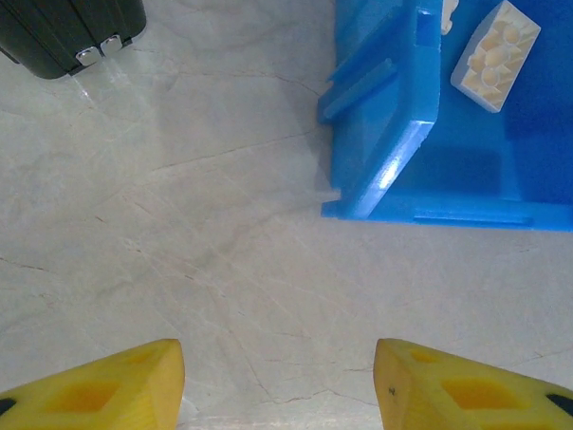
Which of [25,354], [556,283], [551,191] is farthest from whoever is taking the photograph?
[556,283]

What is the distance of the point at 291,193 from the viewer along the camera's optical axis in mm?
232

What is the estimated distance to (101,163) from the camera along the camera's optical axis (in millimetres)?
205

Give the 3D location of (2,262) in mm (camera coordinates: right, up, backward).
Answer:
(-153, -26, -193)

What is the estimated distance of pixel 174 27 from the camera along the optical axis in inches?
8.43

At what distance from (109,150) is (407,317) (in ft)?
0.70

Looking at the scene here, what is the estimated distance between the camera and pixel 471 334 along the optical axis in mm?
264

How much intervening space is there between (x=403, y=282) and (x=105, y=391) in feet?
0.70

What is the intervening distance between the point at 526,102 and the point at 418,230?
0.11 metres

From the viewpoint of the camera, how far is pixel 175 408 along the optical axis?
0.09 m

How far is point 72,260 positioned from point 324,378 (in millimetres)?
168

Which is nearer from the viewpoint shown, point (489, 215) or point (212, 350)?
point (489, 215)

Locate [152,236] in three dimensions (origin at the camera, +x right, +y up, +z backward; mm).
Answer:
(-77, -13, -212)

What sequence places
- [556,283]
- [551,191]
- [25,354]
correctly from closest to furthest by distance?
[25,354] → [551,191] → [556,283]

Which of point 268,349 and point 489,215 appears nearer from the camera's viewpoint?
point 489,215

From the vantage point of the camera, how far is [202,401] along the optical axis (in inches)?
8.64

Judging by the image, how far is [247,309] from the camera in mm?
226

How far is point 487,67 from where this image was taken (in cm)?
23.8

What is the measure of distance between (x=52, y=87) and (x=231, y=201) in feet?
0.38

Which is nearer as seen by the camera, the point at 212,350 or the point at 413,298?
the point at 212,350

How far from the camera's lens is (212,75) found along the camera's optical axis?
0.721 feet

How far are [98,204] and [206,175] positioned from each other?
6.3 centimetres

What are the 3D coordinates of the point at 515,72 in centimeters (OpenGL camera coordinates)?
(14.6, 9.1, -24.1)
